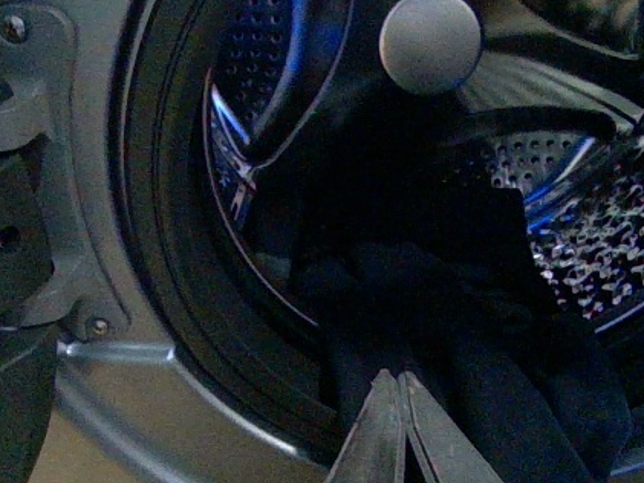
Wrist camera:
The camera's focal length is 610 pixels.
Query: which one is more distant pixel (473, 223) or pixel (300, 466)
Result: pixel (473, 223)
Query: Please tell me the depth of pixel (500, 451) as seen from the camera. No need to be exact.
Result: 334 mm
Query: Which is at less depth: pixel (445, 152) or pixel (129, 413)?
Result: pixel (129, 413)
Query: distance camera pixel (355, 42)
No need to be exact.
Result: 681 mm
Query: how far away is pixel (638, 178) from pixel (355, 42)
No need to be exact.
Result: 348 mm
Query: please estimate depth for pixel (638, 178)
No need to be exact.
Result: 678 mm
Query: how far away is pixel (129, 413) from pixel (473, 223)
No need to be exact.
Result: 474 mm
